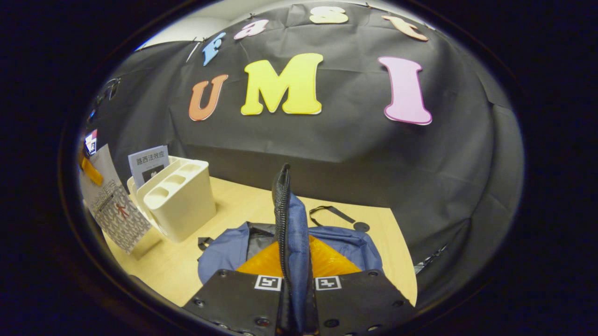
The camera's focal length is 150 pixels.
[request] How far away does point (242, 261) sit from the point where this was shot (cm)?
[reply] I'd say 23.9cm.
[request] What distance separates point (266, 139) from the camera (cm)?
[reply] The camera is 55.4cm from point (266, 139).
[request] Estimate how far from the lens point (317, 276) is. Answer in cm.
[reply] Depth: 7.3cm.
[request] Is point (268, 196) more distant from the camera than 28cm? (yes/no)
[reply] yes
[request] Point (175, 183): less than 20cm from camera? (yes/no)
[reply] no
